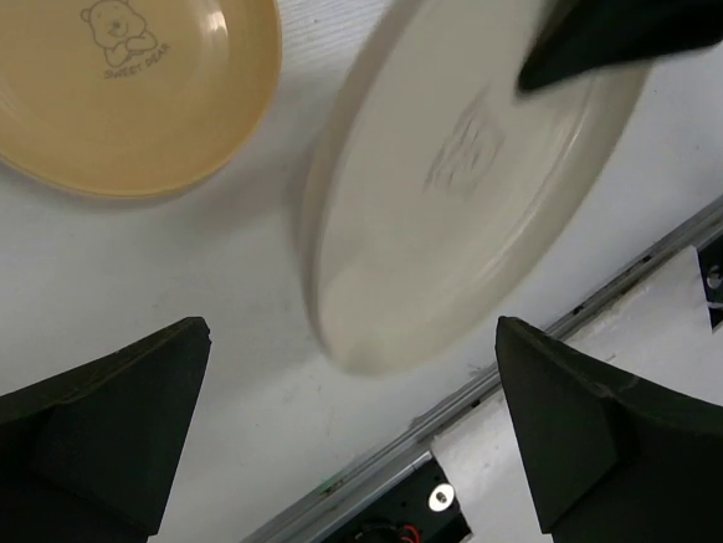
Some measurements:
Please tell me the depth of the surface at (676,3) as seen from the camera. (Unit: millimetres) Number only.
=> 172
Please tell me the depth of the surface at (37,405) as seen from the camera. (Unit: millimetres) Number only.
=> 83
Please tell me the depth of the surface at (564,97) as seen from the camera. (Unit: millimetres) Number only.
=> 213
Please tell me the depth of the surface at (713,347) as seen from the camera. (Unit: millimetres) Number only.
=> 624
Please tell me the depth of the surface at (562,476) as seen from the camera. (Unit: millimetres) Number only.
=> 101
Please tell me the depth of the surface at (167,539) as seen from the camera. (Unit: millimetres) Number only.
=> 377
